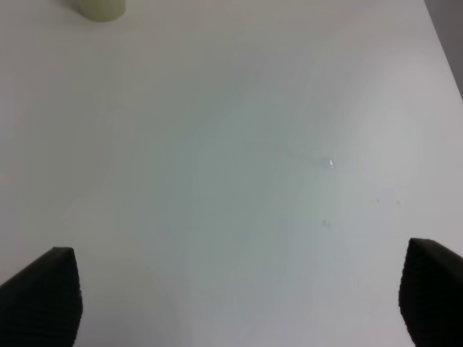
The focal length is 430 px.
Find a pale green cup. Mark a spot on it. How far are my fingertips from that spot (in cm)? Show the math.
Where the fingertips would meet: pixel (246, 288), depth: about 12.0 cm
Pale green cup: pixel (102, 12), depth: about 52.5 cm
Forward = object depth - fingertip depth = 52.5 - 12.0 = 40.5 cm
Right of the fingertips: about -15.7 cm
Down from the fingertips: about -22.6 cm
Distance = sqrt(forward^2 + right^2 + down^2) = sqrt(40.5^2 + (-15.7)^2 + (-22.6)^2) = 49.0 cm
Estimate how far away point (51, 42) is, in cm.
51.1
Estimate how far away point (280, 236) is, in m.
0.378
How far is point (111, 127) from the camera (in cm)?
44.0
